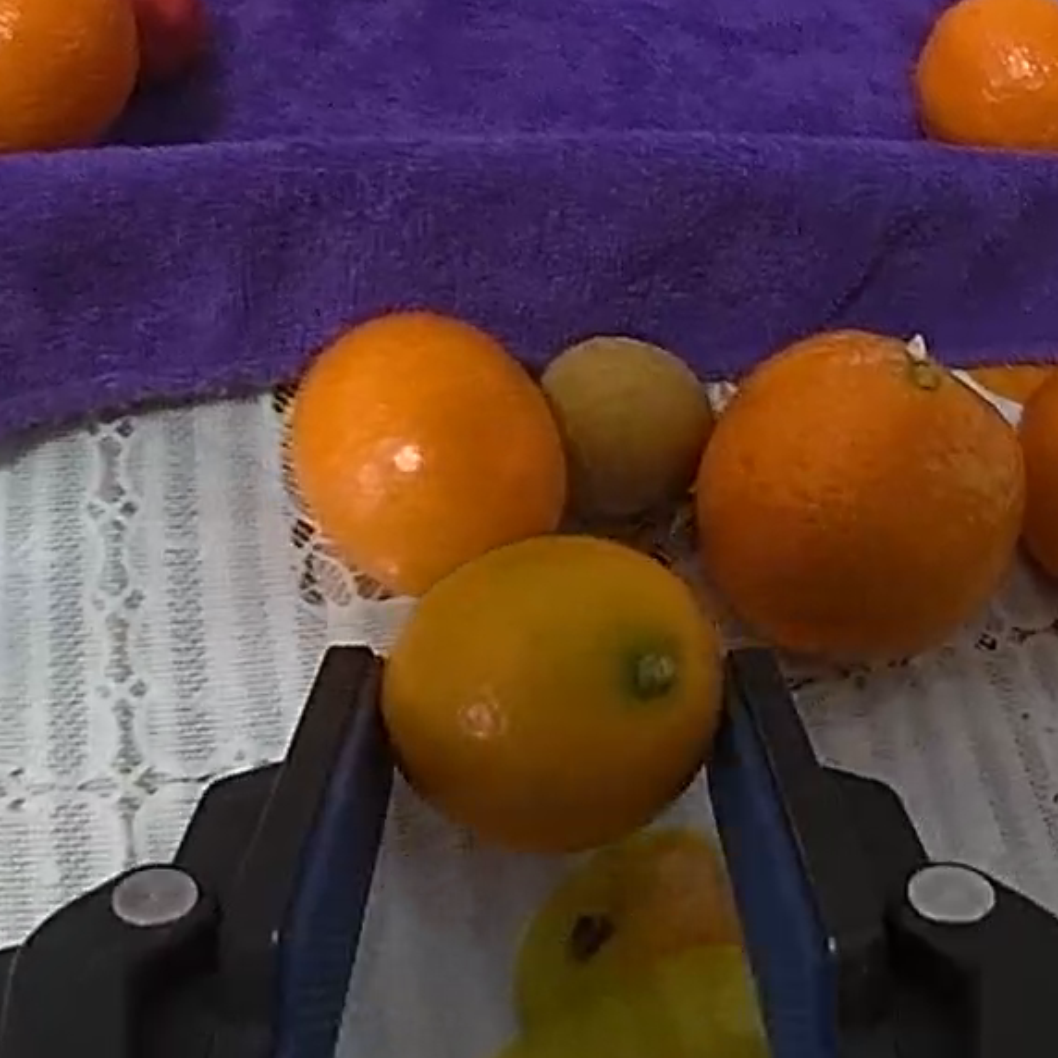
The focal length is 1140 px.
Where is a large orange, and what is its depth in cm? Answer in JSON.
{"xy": [857, 483], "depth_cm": 12.7}
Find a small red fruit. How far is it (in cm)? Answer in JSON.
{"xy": [169, 15], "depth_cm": 18.4}
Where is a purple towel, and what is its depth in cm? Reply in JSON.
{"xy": [579, 8], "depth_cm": 23.6}
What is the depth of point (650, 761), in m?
0.099
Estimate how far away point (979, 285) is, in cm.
18.0
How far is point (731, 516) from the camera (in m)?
0.136
